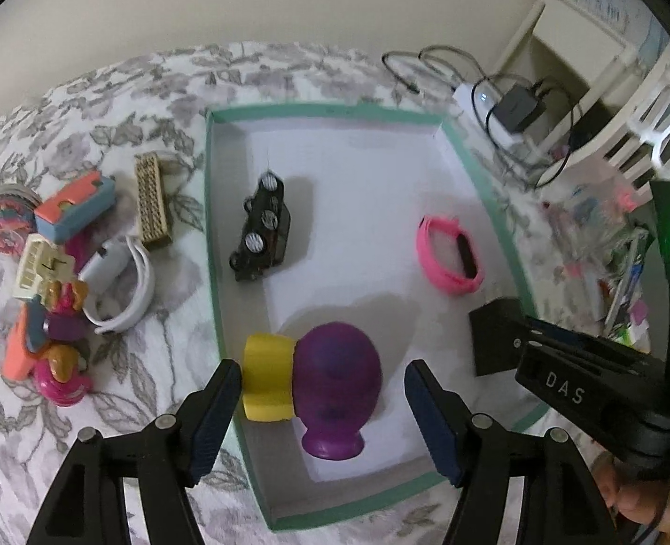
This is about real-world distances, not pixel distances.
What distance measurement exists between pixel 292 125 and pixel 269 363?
0.209 meters

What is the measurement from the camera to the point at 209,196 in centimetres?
17.5

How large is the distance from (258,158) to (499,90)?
53.9 cm

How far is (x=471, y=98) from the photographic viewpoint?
1.059ft

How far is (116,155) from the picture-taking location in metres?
0.195

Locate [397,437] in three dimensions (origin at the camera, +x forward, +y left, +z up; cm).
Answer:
(16.6, -4.3, -10.8)

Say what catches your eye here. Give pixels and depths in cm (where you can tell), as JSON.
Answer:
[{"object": "pink wristband", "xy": [449, 261]}, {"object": "black plug charger", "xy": [494, 338], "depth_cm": 18.0}, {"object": "white band", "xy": [130, 291]}, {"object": "gold patterned box", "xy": [152, 207], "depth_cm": 17.2}, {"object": "black toy car", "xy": [264, 230], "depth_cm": 16.4}]

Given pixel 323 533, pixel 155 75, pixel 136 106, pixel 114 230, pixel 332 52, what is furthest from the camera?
pixel 332 52

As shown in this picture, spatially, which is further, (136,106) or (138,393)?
(136,106)

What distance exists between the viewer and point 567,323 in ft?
0.810

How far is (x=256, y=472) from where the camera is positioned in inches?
5.45

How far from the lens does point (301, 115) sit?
230 millimetres

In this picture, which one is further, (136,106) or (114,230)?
(136,106)

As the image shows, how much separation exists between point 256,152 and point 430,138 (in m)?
0.187

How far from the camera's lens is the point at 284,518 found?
0.382ft

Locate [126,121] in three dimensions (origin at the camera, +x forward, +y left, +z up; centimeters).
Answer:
(21.2, 21.4, 16.3)

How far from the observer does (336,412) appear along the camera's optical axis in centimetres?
11.1

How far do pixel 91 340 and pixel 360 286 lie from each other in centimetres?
19.6
